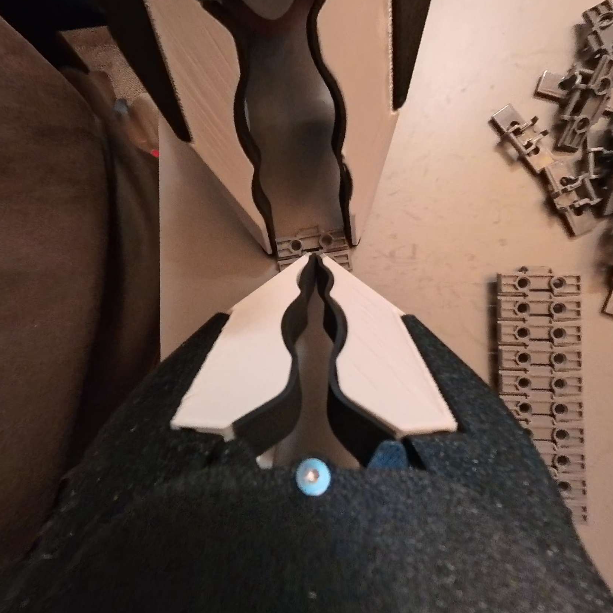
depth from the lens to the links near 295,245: 16.3 centimeters
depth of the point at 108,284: 20.0 centimeters
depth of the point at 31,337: 15.9 centimeters
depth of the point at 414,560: 4.5 centimeters
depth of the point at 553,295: 13.9 centimeters
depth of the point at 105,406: 22.6 centimeters
